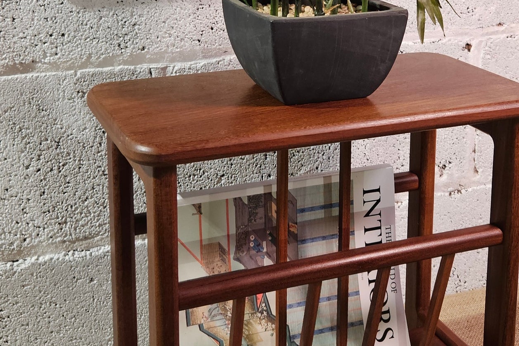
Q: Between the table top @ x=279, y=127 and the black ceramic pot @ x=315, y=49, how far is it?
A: 8.1 centimeters
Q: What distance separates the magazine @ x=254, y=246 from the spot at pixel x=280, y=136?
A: 21.4 centimeters
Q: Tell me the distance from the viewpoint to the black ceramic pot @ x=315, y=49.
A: 94.6 centimeters
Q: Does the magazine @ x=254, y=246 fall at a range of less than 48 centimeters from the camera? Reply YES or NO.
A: NO
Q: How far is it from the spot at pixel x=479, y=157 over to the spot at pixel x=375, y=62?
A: 51.1 centimeters
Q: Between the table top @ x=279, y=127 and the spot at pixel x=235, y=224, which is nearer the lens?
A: the table top @ x=279, y=127
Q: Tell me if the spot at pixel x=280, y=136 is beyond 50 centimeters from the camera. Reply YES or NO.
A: YES
